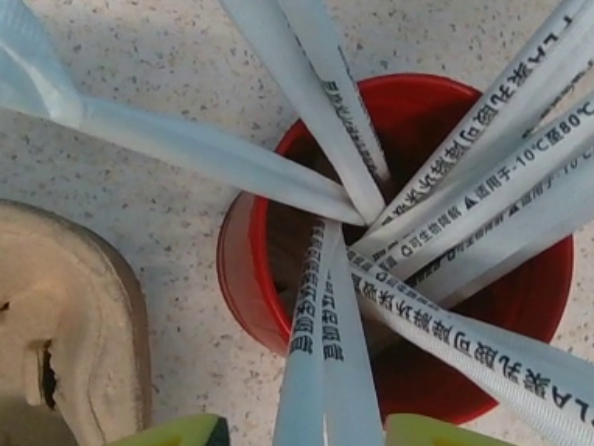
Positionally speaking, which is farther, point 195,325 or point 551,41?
point 195,325

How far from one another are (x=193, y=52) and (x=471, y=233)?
0.155 metres

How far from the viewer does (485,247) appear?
184mm

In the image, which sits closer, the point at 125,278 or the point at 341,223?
the point at 125,278

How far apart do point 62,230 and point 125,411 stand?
0.050 m

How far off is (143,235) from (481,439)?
0.675 ft

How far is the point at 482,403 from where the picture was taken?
0.547 feet

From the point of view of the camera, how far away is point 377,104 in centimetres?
18.2

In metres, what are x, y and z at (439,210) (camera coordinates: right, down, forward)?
(0.044, -0.004, 0.187)

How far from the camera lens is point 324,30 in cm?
11.8

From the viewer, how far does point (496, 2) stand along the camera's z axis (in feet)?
1.025

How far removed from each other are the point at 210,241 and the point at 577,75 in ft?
0.541

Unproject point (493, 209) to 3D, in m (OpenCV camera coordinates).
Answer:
(0.057, -0.004, 0.177)

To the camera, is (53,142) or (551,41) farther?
(53,142)

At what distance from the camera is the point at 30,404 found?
0.627 feet

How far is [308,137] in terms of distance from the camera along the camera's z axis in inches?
6.62

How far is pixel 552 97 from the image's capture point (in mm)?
160
